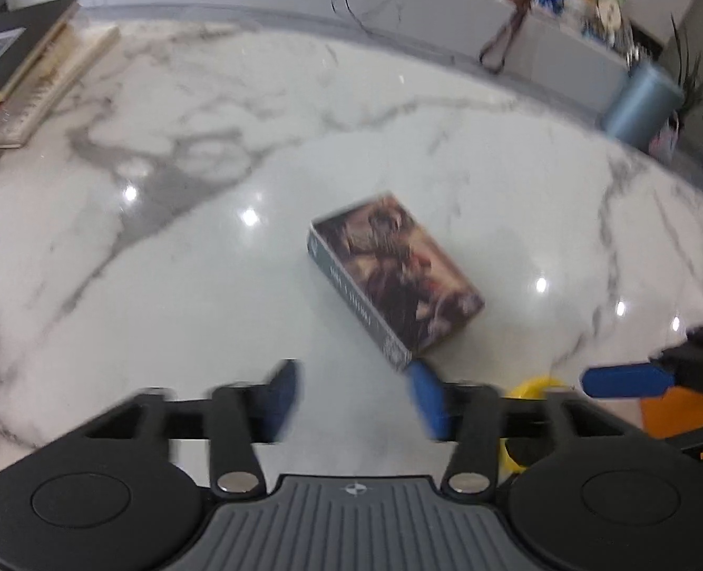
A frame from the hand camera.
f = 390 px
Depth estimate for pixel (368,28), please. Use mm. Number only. 1330
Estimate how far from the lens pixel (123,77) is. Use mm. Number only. 287
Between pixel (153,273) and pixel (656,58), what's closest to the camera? pixel (153,273)
